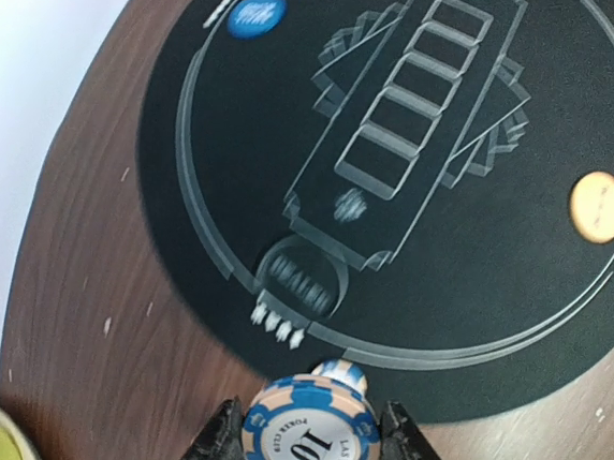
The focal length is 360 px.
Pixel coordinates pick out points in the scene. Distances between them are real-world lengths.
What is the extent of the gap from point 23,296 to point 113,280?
16.0 centimetres

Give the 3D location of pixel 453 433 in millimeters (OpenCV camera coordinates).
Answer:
(103, 143, 212)

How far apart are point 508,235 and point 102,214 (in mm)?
336

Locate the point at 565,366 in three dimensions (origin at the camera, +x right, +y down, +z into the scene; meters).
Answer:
(0.181, 0.095, 0.196)

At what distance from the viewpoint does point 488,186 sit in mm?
224

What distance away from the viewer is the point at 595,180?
0.202 m

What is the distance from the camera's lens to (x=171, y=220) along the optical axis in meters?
0.277

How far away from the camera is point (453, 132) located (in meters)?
0.233

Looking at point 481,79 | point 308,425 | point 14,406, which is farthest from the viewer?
point 14,406

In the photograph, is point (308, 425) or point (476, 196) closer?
point (308, 425)

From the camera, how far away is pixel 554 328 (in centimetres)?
20.2

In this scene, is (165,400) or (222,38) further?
(222,38)

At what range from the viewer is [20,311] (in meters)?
0.322

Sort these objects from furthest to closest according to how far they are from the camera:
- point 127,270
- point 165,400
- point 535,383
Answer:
point 127,270 > point 165,400 > point 535,383

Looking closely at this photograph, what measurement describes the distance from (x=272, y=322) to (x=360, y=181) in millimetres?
115

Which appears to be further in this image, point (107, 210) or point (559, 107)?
point (107, 210)

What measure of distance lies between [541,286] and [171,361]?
0.284 m

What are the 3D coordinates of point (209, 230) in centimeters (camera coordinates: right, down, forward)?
(-7.4, 0.0, 26.8)

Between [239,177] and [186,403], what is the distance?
18.7cm

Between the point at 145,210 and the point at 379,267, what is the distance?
0.196 meters

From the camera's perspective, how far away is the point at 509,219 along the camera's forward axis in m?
0.218

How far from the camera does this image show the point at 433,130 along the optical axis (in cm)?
23.7

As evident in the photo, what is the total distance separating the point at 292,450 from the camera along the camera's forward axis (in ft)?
0.279
